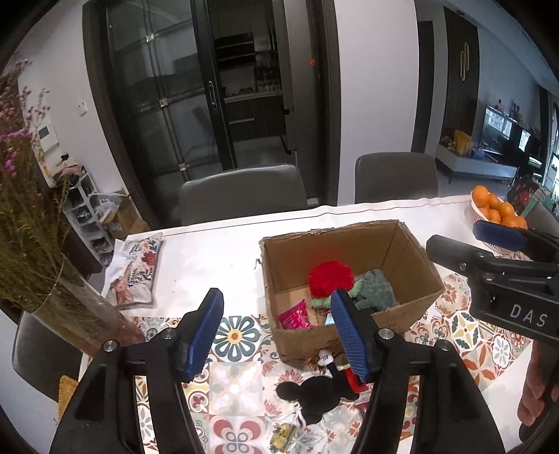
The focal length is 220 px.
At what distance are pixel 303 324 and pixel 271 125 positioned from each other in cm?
313.6

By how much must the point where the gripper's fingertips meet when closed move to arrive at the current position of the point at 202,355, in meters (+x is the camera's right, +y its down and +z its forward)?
(-0.033, 0.018, -0.049)

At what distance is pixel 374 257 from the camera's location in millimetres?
371

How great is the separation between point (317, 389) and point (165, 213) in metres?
1.827

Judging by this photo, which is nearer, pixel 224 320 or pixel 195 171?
pixel 224 320

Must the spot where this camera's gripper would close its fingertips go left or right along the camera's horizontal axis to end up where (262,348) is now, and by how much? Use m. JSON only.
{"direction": "left", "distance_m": 0.025}

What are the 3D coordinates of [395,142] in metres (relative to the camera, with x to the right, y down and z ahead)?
(0.848, -0.680, 1.258)

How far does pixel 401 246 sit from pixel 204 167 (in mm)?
1448

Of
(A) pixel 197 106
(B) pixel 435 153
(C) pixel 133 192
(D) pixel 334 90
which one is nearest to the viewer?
(D) pixel 334 90

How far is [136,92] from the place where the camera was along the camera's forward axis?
95.0cm

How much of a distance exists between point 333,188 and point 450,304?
1290 mm

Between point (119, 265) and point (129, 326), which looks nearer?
point (129, 326)

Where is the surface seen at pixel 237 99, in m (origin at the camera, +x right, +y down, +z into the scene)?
(-0.568, -1.966, 2.567)

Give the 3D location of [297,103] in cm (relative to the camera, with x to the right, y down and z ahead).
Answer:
(14.5, -92.8, 128.2)

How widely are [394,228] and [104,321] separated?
0.515m

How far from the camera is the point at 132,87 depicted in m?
0.917

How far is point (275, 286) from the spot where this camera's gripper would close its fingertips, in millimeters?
272

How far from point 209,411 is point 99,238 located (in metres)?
1.771

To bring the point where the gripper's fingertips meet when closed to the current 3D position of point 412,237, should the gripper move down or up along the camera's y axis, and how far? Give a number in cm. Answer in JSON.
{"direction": "up", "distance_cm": 3.5}

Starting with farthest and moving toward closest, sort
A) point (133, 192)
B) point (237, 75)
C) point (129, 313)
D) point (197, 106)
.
point (237, 75)
point (133, 192)
point (197, 106)
point (129, 313)

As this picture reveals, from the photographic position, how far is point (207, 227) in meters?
0.592

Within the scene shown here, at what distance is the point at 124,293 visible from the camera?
0.392 meters

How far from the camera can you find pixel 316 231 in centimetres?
31.6

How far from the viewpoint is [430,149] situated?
218.3cm

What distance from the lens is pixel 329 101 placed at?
3.522 ft

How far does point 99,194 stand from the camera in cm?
117.0

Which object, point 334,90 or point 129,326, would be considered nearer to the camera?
point 129,326
